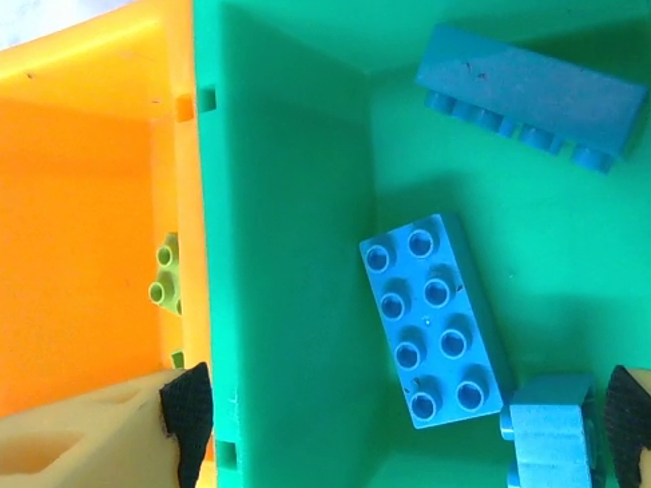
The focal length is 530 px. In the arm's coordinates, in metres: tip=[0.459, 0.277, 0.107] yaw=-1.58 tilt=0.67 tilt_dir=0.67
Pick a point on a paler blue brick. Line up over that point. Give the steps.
Paler blue brick: at (558, 444)
Where the gripper would land: (527, 315)
Error right in the image ~ 0.014 m
Error up in the image ~ -0.029 m
Image right, in the arm's axes = (cos(yaw), sin(yaw)) = (cos(-1.58), sin(-1.58)) = (-0.009, -1.000)
Image up, in the arm's axes = (-sin(yaw), cos(yaw)) = (1.000, -0.009)
Move = error right * image right + error up * image up = 0.014 * (-0.009, -1.000) + (-0.029) * (1.000, -0.009) = (-0.029, -0.014) m
Target = tip + move = (0.459, 0.277) + (-0.029, -0.014) = (0.430, 0.263) m
Distance to move = sqrt((-0.029)**2 + (-0.014)**2) = 0.032 m
Lined up before the move (within 0.02 m)? 0.032 >= 0.02, so no
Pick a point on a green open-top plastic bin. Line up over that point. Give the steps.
Green open-top plastic bin: at (296, 30)
Where the gripper would land: (527, 315)
Error right in the image ~ -0.057 m
Error up in the image ~ 0.089 m
Image right, in the arm's axes = (cos(yaw), sin(yaw)) = (cos(-1.58), sin(-1.58)) = (-0.009, -1.000)
Image up, in the arm's axes = (-sin(yaw), cos(yaw)) = (1.000, -0.009)
Move = error right * image right + error up * image up = -0.057 * (-0.009, -1.000) + 0.089 * (1.000, -0.009) = (0.090, 0.056) m
Target = tip + move = (0.459, 0.277) + (0.090, 0.056) = (0.549, 0.333) m
Distance to move = sqrt(0.090**2 + 0.056**2) = 0.106 m
Lined up before the move (within 0.02 m)? 0.106 >= 0.02, so no
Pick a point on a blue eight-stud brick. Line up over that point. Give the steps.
Blue eight-stud brick: at (432, 318)
Where the gripper would land: (527, 315)
Error right in the image ~ -0.027 m
Error up in the image ~ 0.000 m
Image right, in the arm's axes = (cos(yaw), sin(yaw)) = (cos(-1.58), sin(-1.58)) = (-0.009, -1.000)
Image up, in the arm's axes = (-sin(yaw), cos(yaw)) = (1.000, -0.009)
Move = error right * image right + error up * image up = -0.027 * (-0.009, -1.000) + 0.000 * (1.000, -0.009) = (0.000, 0.027) m
Target = tip + move = (0.459, 0.277) + (0.000, 0.027) = (0.459, 0.304) m
Distance to move = sqrt(0.000**2 + 0.027**2) = 0.027 m
Lined up before the move (within 0.02 m)? 0.027 >= 0.02, so no
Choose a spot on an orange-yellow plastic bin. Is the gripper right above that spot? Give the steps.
Orange-yellow plastic bin: at (68, 138)
Where the gripper would land: (527, 315)
Error right in the image ~ -0.183 m
Error up in the image ~ 0.067 m
Image right, in the arm's axes = (cos(yaw), sin(yaw)) = (cos(-1.58), sin(-1.58)) = (-0.009, -1.000)
Image up, in the arm's axes = (-sin(yaw), cos(yaw)) = (1.000, -0.009)
Move = error right * image right + error up * image up = -0.183 * (-0.009, -1.000) + 0.067 * (1.000, -0.009) = (0.069, 0.182) m
Target = tip + move = (0.459, 0.277) + (0.069, 0.182) = (0.528, 0.459) m
Distance to move = sqrt(0.069**2 + 0.182**2) = 0.195 m
Lined up (within 0.02 m)? 0.195 >= 0.02, so no
